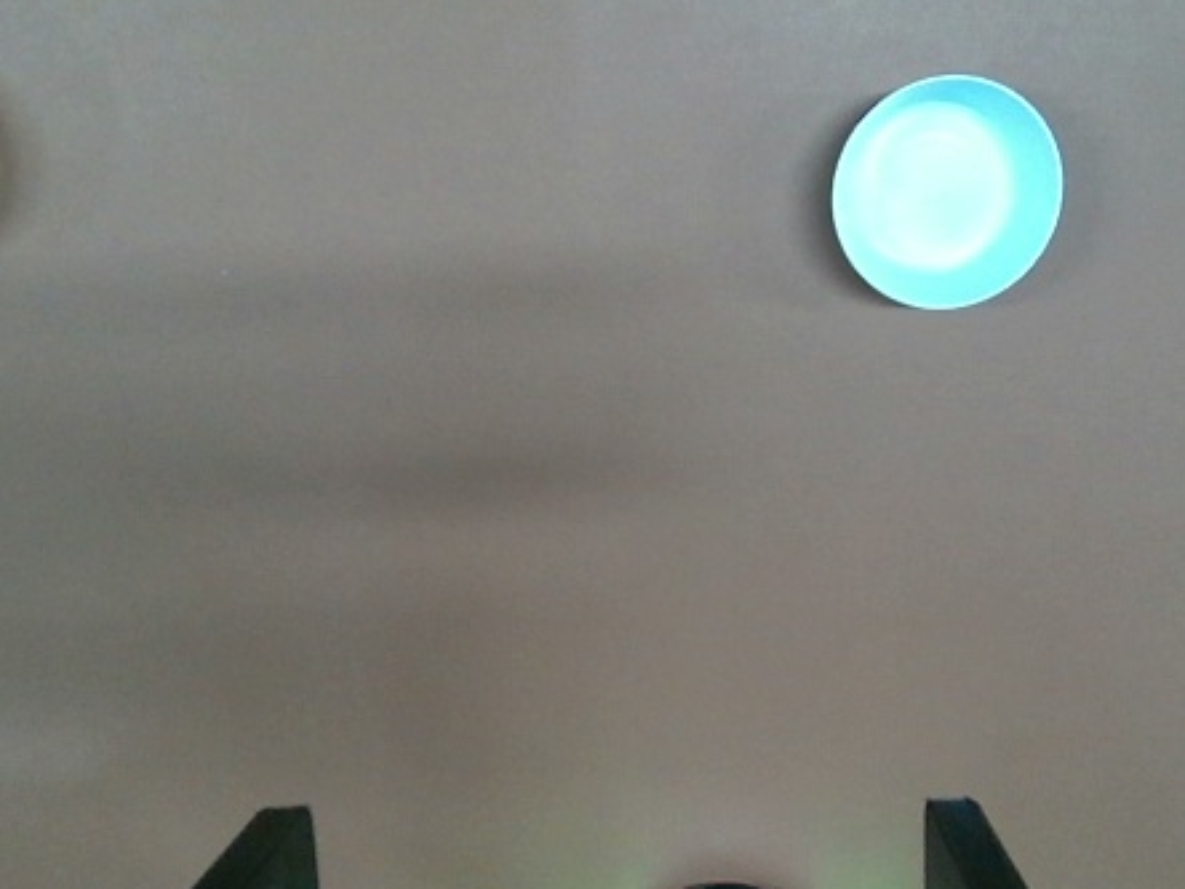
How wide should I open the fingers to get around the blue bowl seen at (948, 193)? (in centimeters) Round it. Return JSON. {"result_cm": 12}
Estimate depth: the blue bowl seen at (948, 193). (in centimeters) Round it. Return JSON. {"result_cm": 58}
